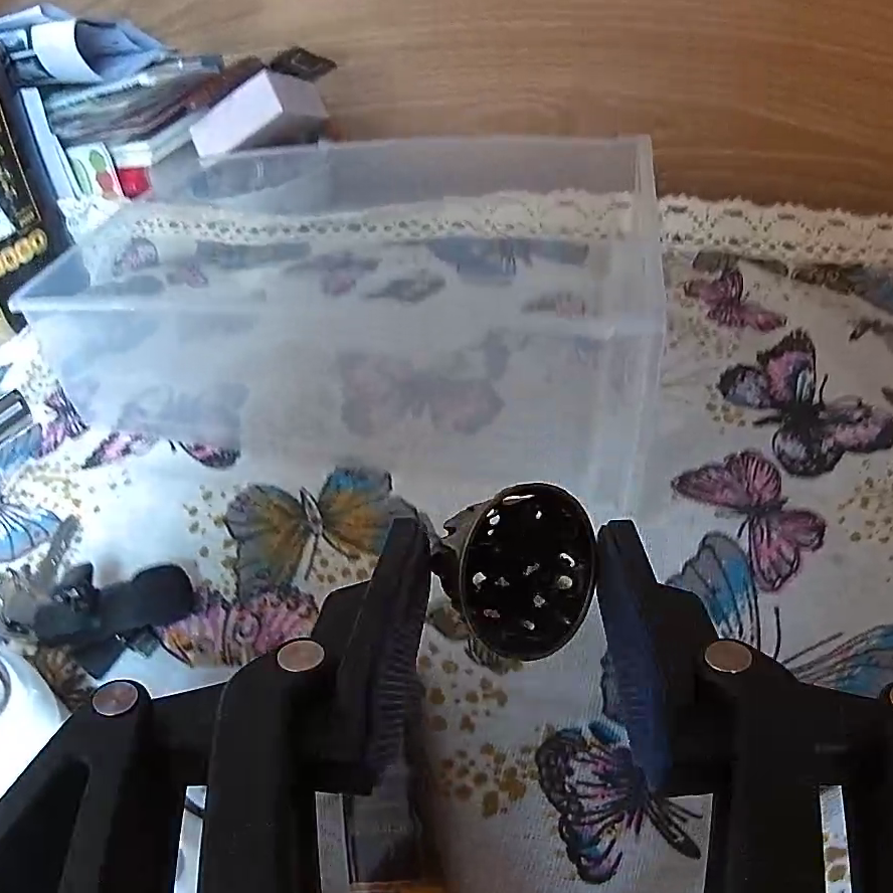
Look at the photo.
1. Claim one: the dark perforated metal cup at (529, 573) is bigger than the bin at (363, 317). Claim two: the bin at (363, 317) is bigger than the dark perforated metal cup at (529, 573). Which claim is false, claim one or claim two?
claim one
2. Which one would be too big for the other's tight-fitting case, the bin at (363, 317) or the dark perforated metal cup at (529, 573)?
the bin
